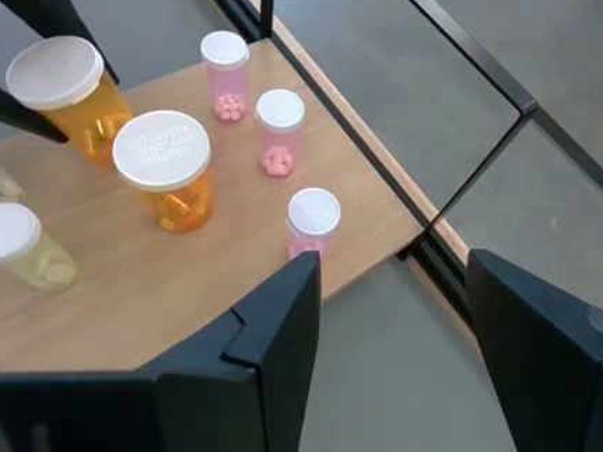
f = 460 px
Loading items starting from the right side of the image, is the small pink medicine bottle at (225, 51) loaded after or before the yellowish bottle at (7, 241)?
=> before
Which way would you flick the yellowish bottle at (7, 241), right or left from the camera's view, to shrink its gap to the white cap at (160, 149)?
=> right
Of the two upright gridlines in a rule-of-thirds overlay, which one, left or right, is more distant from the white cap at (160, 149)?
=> right
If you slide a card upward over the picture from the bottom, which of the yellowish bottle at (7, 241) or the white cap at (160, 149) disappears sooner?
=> the yellowish bottle
